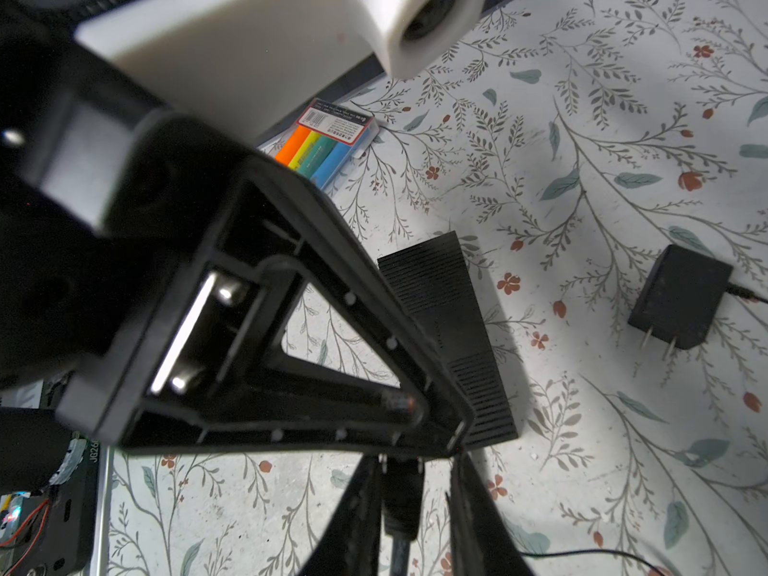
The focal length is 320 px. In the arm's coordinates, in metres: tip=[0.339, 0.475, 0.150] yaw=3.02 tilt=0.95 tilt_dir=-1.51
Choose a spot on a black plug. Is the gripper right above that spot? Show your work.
Black plug: pixel (399, 494)
Going straight down, the gripper lands at: (414, 465)
Gap right in the image ~ -0.003 m
Gap up in the image ~ -0.007 m
Image right, in the arm's axes = (cos(yaw), sin(yaw)) = (cos(3.02), sin(3.02)) = (-0.993, 0.121)
Image up, in the arm's axes = (-sin(yaw), cos(yaw)) = (-0.121, -0.993)
Move = gap right * image right + gap up * image up = -0.003 * (-0.993, 0.121) + (-0.007) * (-0.121, -0.993) = (0.004, 0.007) m
New position = tip + move = (0.339, 0.475) + (0.004, 0.007) = (0.343, 0.482) m
Distance to move = sqrt(0.004**2 + 0.007**2) = 0.008 m
Lined up (within 0.02 m)? 0.008 < 0.02, so yes
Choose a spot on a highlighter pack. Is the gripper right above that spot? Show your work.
Highlighter pack: pixel (322, 140)
Going straight down, the gripper lands at: (414, 465)
Gap right in the image ~ -0.129 m
Gap up in the image ~ 0.284 m
Image right, in the arm's axes = (cos(yaw), sin(yaw)) = (cos(3.02), sin(3.02)) = (-0.993, 0.121)
Image up, in the arm's axes = (-sin(yaw), cos(yaw)) = (-0.121, -0.993)
Move = gap right * image right + gap up * image up = -0.129 * (-0.993, 0.121) + 0.284 * (-0.121, -0.993) = (0.094, -0.298) m
New position = tip + move = (0.339, 0.475) + (0.094, -0.298) = (0.433, 0.177) m
Distance to move = sqrt(0.094**2 + (-0.298)**2) = 0.312 m
Lined up (within 0.02 m)? 0.312 >= 0.02, so no
